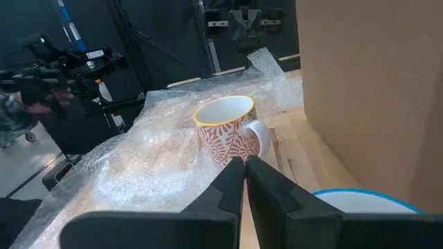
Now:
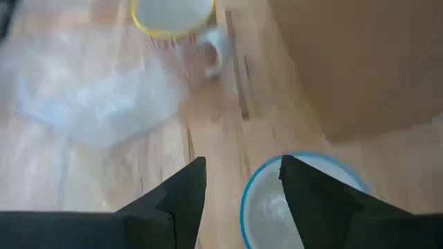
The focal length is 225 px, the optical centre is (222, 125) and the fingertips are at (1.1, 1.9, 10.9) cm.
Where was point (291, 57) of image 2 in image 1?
[335, 155]
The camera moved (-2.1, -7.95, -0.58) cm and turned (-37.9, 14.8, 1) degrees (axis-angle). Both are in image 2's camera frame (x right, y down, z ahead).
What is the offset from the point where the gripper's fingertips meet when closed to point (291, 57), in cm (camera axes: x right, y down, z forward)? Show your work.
In image 1: (335, 155)
Lens distortion: small
Without the rotation = (335, 155) rotated by (37.9, -14.8, -1) degrees = (277, -4)
Parallax in y = -4 - 57 = -61 px
Pixels from centre = -4 - 125 = -129 px
Depth = (focal length × move down - pixels from centre × move ahead) / parallax = (225 × (-7.95) - (-129) × (-0.58)) / (-61) = (-1788.75 - 74.82) / (-61) = -1863.57 / (-61) = 30.6 cm
Right of the camera = (x - centre x) × depth / focal length = (291 - 222) × 30.6 / 225 = 9.4 cm
Down from the camera = (y - centre y) × depth / focal length = (57 - 125) × 30.6 / 225 = -9.2 cm
Offset = (right, down, depth) - fingertips = (9.4, -9.2, 30.6) - (1.1, 1.9, 10.9) = (8.3, -11.1, 19.7) cm
Is that point where the fingertips would close? no
